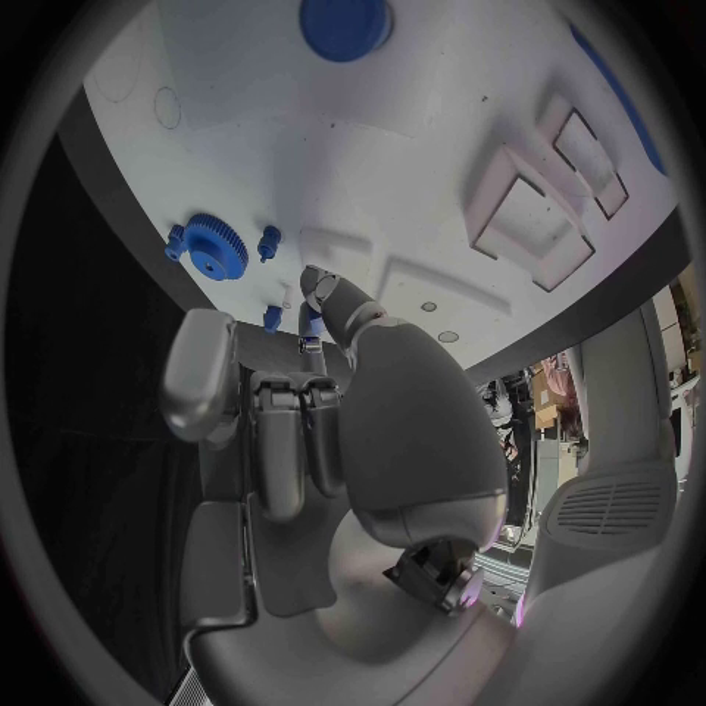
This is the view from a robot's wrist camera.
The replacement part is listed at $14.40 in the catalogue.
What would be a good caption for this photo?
A robot hand at work above a white table scattered with plastic parts.
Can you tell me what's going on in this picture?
A grey robotic hand with several fingers is reaching over a pale tabletop, seen through a round wide-angle view. On the surface are some blue plastic parts, including a toothed wheel, along with white raised shapes and a round blue object. Off to the right, a cluttered room with boxes is visible beyond the table.
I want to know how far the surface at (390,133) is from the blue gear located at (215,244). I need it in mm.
~140 millimetres
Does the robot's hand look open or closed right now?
It looks partly closed, with some fingers curled and one digit reaching toward the table.
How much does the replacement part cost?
$14.40
